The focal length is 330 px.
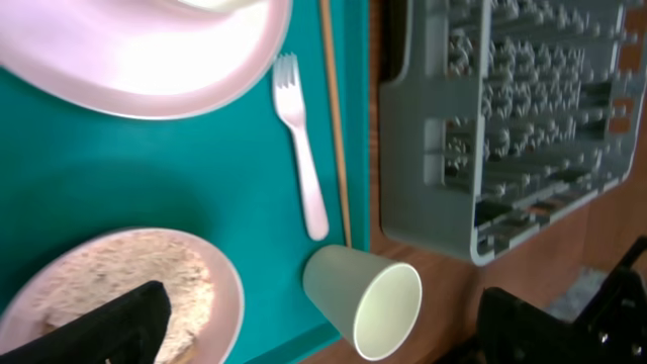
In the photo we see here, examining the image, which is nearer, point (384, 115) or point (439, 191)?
point (439, 191)

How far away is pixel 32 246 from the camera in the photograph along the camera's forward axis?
18.7cm

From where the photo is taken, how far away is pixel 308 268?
297 mm

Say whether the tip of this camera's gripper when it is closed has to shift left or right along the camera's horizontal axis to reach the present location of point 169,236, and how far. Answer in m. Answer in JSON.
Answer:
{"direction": "left", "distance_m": 0.101}

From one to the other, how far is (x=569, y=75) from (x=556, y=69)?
0.07 m

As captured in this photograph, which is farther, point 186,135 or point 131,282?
point 186,135

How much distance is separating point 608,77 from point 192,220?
0.69m

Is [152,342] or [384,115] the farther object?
[384,115]

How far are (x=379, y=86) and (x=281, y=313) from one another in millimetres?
236

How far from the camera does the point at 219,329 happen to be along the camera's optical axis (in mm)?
219

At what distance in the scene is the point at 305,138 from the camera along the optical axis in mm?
272

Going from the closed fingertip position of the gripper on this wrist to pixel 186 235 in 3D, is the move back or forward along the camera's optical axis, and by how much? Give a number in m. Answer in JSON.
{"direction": "forward", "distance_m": 0.118}

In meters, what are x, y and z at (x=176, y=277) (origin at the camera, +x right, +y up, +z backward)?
(-0.100, -0.064, -0.221)

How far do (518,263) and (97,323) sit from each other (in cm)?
66.9

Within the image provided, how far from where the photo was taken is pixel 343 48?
0.948ft

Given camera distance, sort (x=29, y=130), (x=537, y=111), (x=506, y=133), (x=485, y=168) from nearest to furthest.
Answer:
(x=29, y=130), (x=485, y=168), (x=506, y=133), (x=537, y=111)

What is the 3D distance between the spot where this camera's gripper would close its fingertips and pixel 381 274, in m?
0.16

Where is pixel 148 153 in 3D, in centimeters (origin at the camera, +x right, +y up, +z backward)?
(-11.6, 2.0, -21.4)

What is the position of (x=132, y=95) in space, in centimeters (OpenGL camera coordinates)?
(-11.5, 5.3, -19.6)

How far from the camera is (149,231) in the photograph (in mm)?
204

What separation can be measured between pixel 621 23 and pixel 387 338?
0.62 metres

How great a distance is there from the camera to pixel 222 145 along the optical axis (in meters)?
0.24

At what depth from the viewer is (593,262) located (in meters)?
0.79

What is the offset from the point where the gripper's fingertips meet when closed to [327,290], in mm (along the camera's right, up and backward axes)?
(3, -54, -173)

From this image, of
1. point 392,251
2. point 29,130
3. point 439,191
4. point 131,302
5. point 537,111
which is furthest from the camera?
point 537,111

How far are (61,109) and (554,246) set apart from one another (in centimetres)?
82.5

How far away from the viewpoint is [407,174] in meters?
0.32
